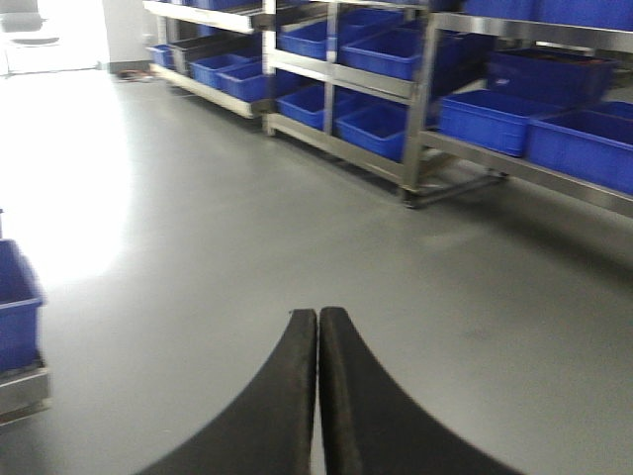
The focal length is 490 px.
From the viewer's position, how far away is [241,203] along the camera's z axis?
241.6 centimetres

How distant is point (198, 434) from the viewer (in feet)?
0.22

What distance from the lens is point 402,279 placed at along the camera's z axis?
1850 millimetres

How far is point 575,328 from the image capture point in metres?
1.64

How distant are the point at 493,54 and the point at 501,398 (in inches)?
64.75

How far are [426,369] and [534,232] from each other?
1.12 m

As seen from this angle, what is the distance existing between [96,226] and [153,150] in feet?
3.40

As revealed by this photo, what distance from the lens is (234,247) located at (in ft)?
6.65

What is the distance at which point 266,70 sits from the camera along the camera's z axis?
3.29 metres

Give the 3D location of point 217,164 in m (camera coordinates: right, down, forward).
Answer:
(-0.586, -0.334, 2.902)

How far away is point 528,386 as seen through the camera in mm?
1398

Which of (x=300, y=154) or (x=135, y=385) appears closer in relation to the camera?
(x=135, y=385)

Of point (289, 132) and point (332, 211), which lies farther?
point (289, 132)

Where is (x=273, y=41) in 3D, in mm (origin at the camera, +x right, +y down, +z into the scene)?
(-273, -1147, 3136)

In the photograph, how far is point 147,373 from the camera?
138.3cm

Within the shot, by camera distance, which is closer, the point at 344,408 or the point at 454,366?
the point at 344,408

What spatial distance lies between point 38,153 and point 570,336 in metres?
3.00

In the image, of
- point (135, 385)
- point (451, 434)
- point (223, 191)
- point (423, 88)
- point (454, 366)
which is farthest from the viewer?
point (223, 191)

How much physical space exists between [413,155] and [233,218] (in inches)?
35.61

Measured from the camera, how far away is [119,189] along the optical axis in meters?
2.56

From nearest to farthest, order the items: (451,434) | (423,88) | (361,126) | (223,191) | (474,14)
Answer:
(451,434)
(474,14)
(423,88)
(223,191)
(361,126)

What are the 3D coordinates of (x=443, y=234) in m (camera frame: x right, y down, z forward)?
(0.566, 0.057, 2.190)

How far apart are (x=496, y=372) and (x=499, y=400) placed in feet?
0.35
